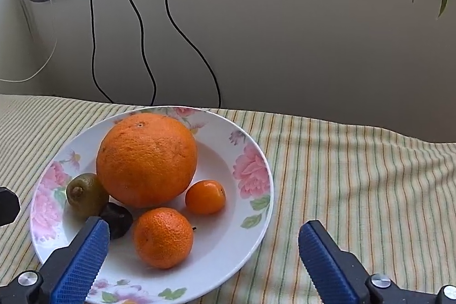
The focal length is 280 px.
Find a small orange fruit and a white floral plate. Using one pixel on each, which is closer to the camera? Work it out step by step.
Small orange fruit: at (163, 233), depth ≈ 15.4 cm
White floral plate: at (228, 158), depth ≈ 21.3 cm
Comparison: 15.4 < 21.3
Answer: small orange fruit
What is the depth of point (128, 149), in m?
0.17
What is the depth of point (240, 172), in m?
0.20
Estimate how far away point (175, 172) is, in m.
0.17
